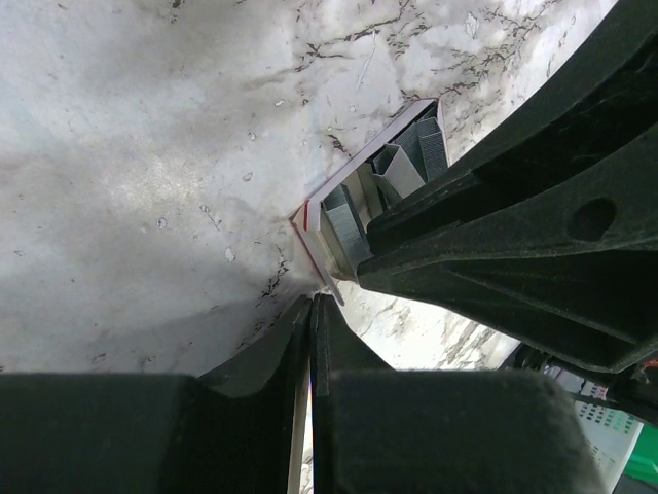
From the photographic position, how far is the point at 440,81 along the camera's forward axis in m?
0.168

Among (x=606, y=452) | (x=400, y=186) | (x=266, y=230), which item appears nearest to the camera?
(x=266, y=230)

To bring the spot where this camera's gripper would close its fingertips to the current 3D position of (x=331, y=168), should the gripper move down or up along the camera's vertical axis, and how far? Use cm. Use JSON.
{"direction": "up", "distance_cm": 4.7}

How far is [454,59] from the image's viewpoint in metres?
0.171

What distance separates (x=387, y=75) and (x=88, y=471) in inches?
5.72

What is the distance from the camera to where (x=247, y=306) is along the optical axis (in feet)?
0.434

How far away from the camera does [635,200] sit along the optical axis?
0.066 meters

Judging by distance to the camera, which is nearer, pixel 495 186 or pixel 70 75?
pixel 70 75

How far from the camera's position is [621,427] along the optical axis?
2.078 ft

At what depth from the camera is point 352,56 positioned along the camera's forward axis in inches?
5.14

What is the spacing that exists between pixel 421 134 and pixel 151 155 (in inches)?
3.98

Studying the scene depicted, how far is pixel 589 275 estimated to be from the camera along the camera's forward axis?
10.1 centimetres

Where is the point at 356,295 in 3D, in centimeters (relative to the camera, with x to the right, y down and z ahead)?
(1.0, 1.9, 17.4)

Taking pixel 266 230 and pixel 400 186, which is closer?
pixel 266 230

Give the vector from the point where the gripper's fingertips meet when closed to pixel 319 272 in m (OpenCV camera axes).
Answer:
(0.002, -0.011, 0.003)

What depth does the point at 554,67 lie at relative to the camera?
0.245 meters

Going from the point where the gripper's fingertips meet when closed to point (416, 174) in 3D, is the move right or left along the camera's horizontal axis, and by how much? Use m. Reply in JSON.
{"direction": "right", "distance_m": 0.039}

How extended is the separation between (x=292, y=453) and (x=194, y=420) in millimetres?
59

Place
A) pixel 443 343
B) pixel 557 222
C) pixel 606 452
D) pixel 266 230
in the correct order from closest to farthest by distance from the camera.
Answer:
pixel 557 222
pixel 266 230
pixel 443 343
pixel 606 452

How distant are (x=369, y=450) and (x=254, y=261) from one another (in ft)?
0.339

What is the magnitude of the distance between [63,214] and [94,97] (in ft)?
0.086

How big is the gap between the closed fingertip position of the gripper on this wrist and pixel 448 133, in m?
0.101

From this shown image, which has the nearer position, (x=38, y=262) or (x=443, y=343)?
(x=38, y=262)

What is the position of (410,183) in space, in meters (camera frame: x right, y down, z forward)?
(0.029, -0.026, 0.152)

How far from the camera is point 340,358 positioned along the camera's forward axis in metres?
0.086

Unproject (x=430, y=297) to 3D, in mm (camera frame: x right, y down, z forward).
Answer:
(32, 15, 131)

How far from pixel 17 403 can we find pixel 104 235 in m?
0.071
